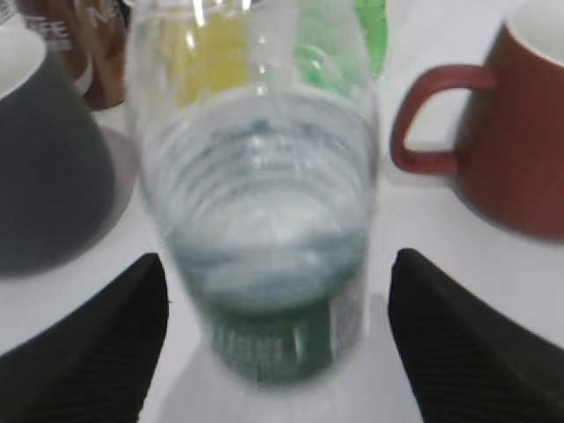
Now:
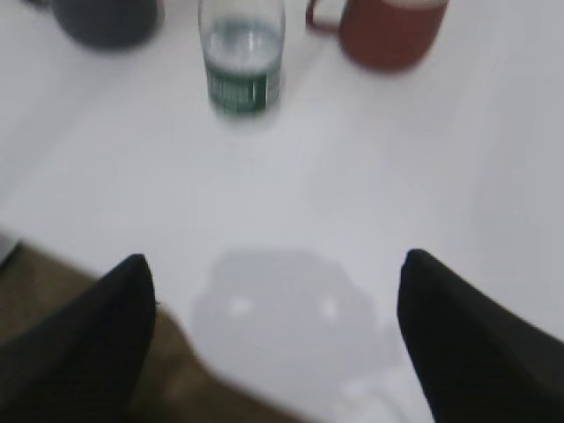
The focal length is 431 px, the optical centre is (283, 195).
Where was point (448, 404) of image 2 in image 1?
on the gripper
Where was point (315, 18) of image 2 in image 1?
[395, 136]
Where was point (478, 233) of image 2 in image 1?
out of view
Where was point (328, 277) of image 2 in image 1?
out of view
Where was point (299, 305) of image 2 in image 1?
out of view
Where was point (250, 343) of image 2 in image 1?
out of view
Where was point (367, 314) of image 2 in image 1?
out of view
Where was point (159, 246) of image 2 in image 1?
out of view
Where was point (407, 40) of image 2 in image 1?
out of view
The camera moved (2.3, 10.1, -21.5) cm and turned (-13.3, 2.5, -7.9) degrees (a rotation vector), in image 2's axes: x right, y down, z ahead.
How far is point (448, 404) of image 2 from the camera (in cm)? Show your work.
Match in image 1: it moves with the camera, so can't triangulate
Depth ≈ 9.3 cm
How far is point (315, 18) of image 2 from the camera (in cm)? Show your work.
Match in image 1: (395, 136)
Lens distortion: small
Without the rotation = (395, 136) rotated by (13.3, -2.5, 7.9) degrees = (395, 46)
Parallax in x = 395 - 315 = 80 px
Pixels from centre = 395 - 283 = 112 px
Depth = (focal length × move right - pixels from centre × move ahead) / parallax = (431 × 2.3 - 112 × (-21.5)) / 80 = (991.3 - (-2408)) / 80 = 3399.3 / 80 = 42.5 cm
